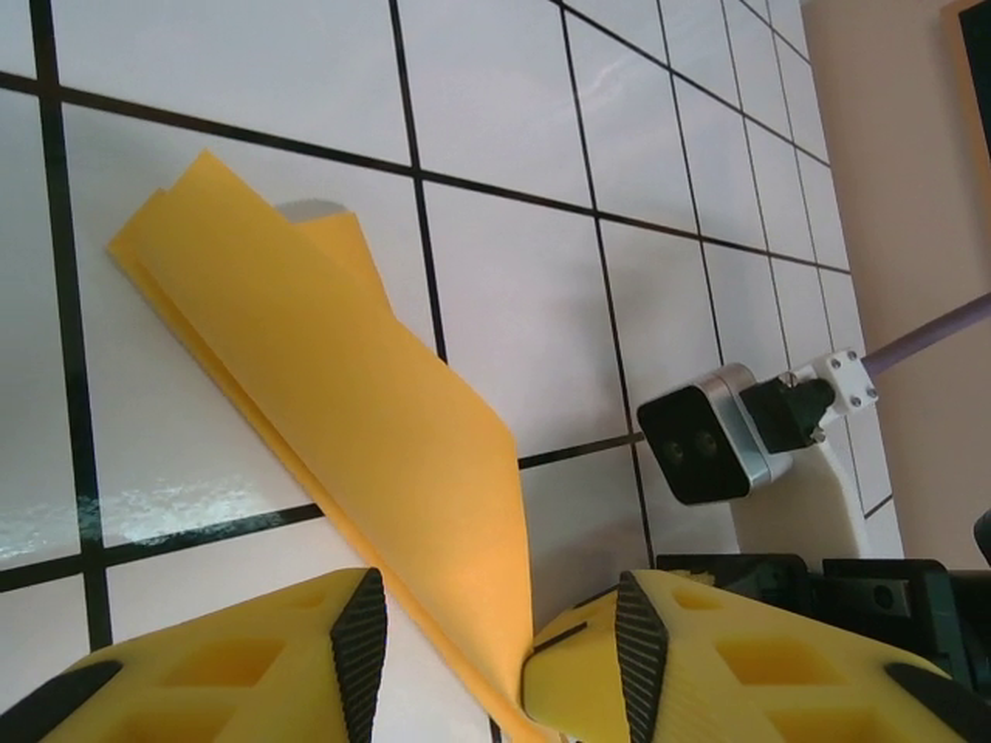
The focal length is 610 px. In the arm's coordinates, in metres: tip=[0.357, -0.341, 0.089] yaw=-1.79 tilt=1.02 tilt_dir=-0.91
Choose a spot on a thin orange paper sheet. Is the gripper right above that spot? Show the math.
Thin orange paper sheet: pixel (390, 441)
Spot straight below the gripper: (267, 575)
Offset right in the picture ≈ 0.020 m
Offset up in the picture ≈ 0.033 m
Picture right, in the arm's axes = (cos(yaw), sin(yaw)) = (cos(-1.79), sin(-1.79)) = (-0.217, -0.976)
Picture up, in the arm's axes = (-sin(yaw), cos(yaw)) = (0.976, -0.217)
Move = offset right × picture right + offset up × picture up = 0.020 × (-0.217, -0.976) + 0.033 × (0.976, -0.217) = (0.028, -0.027) m
New position = tip + move = (0.357, -0.341) + (0.028, -0.027) = (0.385, -0.368) m
Length of the move = √(0.028² + (-0.027)²) = 0.039 m
Lined up (within 0.02 m)? 0.039 ≥ 0.02, so no
